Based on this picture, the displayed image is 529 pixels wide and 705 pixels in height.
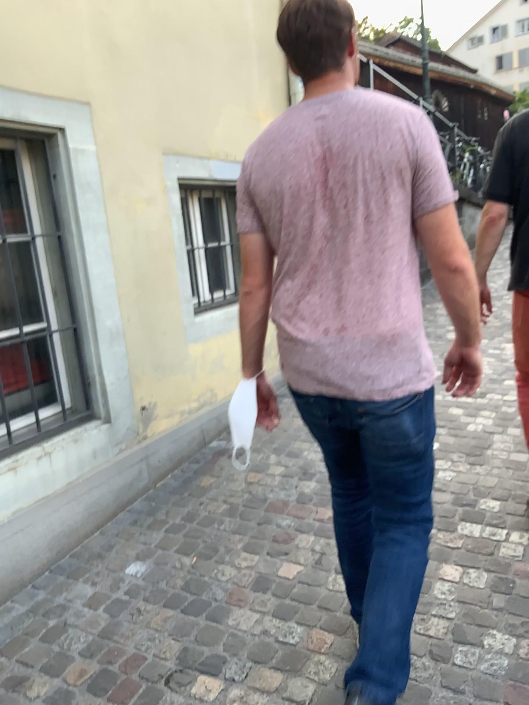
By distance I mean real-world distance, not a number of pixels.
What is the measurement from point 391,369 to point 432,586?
1132 mm

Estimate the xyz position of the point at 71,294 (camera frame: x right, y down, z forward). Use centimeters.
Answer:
(-90, -26, 276)

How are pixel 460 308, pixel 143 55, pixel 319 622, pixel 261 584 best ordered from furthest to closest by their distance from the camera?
1. pixel 143 55
2. pixel 261 584
3. pixel 319 622
4. pixel 460 308

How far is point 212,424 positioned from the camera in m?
3.49

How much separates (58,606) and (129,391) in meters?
1.05

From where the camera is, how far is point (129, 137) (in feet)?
9.56

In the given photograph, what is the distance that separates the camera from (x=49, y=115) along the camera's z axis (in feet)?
8.11

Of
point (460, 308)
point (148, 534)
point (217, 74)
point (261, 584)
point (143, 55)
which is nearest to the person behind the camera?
point (460, 308)

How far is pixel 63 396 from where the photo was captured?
9.30 feet

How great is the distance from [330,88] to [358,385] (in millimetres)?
704

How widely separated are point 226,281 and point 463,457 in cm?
190

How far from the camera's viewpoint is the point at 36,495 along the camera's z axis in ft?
8.01

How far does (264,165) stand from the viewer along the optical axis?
1.36m

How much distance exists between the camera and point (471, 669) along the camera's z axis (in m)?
1.75

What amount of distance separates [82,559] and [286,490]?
96cm

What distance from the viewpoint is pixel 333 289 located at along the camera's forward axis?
4.44ft

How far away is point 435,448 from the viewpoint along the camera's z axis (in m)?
3.07

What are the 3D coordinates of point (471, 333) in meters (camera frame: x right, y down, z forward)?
(0.51, -0.04, 1.48)

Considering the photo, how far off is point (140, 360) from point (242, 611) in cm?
142

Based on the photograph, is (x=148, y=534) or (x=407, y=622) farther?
(x=148, y=534)

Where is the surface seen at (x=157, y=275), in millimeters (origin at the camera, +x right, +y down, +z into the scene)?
(-567, -392, 3100)

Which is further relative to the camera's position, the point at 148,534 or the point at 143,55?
the point at 143,55
